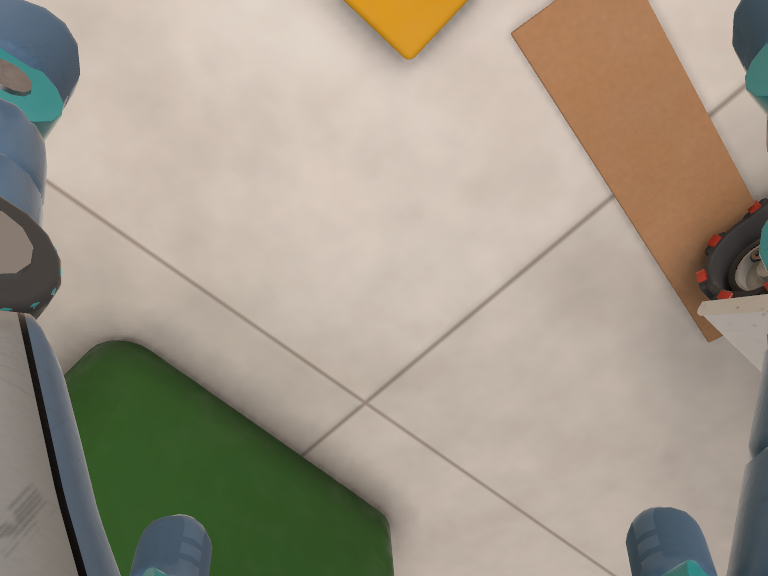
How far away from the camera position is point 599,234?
1.998 feet

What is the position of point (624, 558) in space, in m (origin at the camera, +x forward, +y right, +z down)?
(0.837, 0.282, 0.318)

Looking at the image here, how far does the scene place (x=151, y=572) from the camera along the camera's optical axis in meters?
0.14

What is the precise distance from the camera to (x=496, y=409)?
71.6 cm

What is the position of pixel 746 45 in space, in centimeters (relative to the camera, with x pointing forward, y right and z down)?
(8.9, 4.5, -3.0)

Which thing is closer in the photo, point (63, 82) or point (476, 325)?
point (63, 82)

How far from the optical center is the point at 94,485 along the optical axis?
1.732 ft

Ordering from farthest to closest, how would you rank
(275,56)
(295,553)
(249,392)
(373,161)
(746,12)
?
(249,392) > (295,553) > (373,161) > (275,56) > (746,12)

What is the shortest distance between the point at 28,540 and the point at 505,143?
21.63 inches

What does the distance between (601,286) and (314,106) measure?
297 mm

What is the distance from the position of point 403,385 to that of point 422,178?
0.720 feet

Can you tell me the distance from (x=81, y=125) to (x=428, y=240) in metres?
0.29

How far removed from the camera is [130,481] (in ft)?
1.82

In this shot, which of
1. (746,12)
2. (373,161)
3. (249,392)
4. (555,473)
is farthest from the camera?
(555,473)

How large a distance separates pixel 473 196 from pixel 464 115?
0.229 ft

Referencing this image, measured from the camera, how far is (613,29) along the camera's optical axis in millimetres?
517

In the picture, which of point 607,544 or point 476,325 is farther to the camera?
point 607,544

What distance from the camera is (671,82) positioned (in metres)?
0.54

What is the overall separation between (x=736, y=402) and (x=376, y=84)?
47.5cm

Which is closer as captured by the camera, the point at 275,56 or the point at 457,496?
the point at 275,56

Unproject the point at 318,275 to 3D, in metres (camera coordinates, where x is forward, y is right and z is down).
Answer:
(0.634, -0.058, -0.011)

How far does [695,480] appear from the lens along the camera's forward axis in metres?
0.77

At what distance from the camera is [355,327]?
2.177 feet
